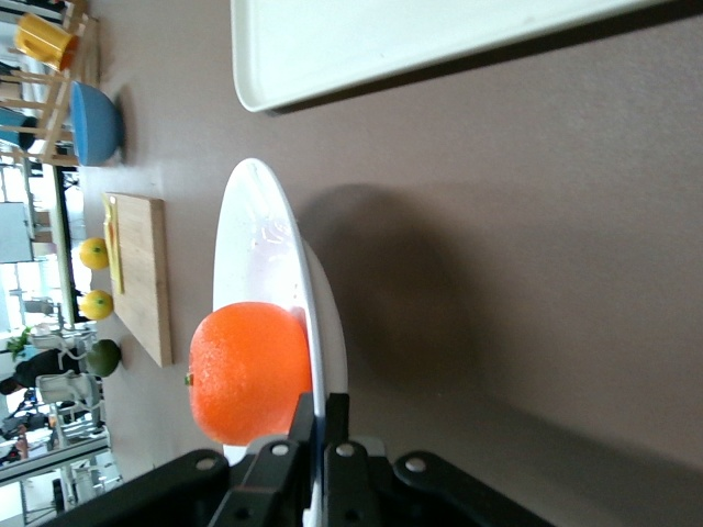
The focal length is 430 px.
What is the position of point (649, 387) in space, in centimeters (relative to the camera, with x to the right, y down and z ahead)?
(10.1, 4.2, 14.4)

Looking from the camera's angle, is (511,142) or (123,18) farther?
(123,18)

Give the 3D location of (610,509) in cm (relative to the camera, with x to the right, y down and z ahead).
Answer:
(9.6, 9.2, 15.8)

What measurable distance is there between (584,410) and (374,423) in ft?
0.426

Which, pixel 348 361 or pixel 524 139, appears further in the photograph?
pixel 348 361

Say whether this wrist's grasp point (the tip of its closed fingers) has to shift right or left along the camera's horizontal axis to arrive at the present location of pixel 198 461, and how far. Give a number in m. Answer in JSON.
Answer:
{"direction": "left", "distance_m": 0.029}

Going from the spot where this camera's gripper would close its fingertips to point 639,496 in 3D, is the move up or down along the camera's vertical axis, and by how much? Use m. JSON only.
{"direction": "down", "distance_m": 0.022}

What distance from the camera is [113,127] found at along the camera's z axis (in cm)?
68.4

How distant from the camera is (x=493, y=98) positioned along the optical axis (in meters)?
0.177

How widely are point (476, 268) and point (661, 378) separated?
0.079m

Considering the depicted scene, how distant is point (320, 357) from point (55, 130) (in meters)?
0.957

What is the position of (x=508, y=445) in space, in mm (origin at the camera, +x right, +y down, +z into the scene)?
(68, 80, 188)

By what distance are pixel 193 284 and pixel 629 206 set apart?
0.454 metres

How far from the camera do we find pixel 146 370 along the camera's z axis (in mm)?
744

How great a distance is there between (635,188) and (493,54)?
3.13 inches

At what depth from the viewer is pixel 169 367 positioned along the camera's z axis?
62.0 centimetres

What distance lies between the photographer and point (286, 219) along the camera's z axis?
17.7cm

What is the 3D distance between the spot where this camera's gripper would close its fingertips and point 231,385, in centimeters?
5.6

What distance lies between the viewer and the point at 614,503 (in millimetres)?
156

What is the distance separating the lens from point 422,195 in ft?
0.697

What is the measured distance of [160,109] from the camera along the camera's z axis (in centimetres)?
52.4

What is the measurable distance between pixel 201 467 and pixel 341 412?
0.050 m

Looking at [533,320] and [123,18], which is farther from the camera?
[123,18]

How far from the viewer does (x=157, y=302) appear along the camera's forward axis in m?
0.575

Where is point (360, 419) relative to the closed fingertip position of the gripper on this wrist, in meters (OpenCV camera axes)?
(0.015, 0.038, 0.105)

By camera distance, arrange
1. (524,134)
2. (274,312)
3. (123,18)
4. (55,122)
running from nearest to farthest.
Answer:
(524,134), (274,312), (123,18), (55,122)

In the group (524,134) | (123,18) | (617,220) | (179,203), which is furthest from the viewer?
(123,18)
